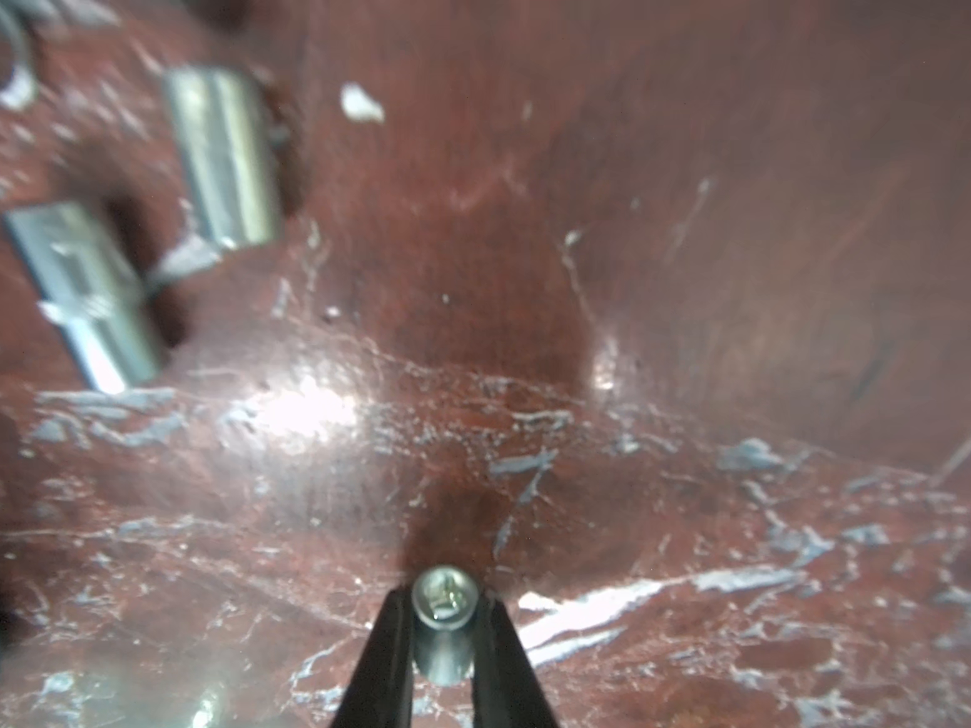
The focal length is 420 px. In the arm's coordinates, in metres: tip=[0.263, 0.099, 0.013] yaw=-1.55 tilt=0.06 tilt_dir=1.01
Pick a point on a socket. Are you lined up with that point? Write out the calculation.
Socket: pixel (443, 626)
Spot straight below the gripper: (442, 609)
Offset right in the picture ≈ 0.001 m
Offset up in the picture ≈ 0.003 m
Picture right, in the arm's axes = (cos(yaw), sin(yaw)) = (cos(-1.55), sin(-1.55)) = (0.021, -1.000)
Picture up, in the arm's axes = (-sin(yaw), cos(yaw)) = (1.000, 0.021)
Move = offset right × picture right + offset up × picture up = 0.001 × (0.021, -1.000) + 0.003 × (1.000, 0.021) = (0.003, -0.001) m
New position = tip + move = (0.263, 0.099) + (0.003, -0.001) = (0.266, 0.098) m
Length of the move = √(0.003² + (-0.001)²) = 0.003 m
Lined up (within 0.02 m)? 0.003 < 0.02, so yes
